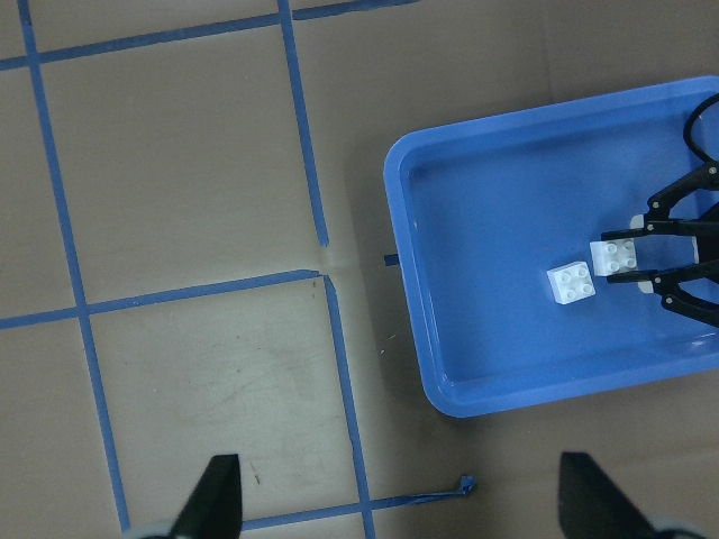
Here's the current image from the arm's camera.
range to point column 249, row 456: 52.0 centimeters
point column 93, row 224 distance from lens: 50.2 centimeters
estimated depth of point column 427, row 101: 49.7 centimeters
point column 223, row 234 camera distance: 50.4 centimeters
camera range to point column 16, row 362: 51.0 centimeters
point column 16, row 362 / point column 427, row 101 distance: 47.4 centimeters
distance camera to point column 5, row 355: 50.9 centimeters
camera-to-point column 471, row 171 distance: 50.0 centimeters
